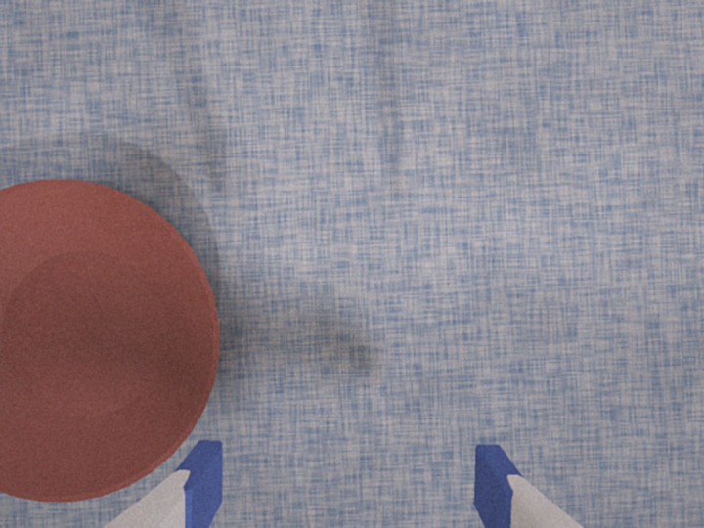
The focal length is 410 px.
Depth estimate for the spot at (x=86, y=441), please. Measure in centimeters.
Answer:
21.0 centimeters
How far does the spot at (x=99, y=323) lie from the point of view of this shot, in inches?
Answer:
8.5 inches
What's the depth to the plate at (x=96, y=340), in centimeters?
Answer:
21.5 centimeters
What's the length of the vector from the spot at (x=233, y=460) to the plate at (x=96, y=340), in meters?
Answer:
0.097 meters
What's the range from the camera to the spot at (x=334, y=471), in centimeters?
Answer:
21.9 centimeters
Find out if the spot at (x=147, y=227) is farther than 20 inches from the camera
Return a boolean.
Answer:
False
